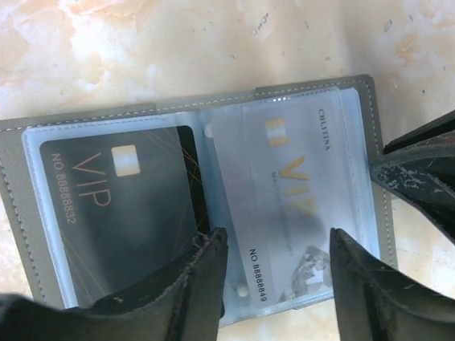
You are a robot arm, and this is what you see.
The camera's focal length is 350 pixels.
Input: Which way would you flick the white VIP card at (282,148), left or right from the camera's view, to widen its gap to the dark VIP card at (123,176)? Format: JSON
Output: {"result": "right"}
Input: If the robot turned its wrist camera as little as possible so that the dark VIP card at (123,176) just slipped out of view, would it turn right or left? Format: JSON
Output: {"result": "right"}
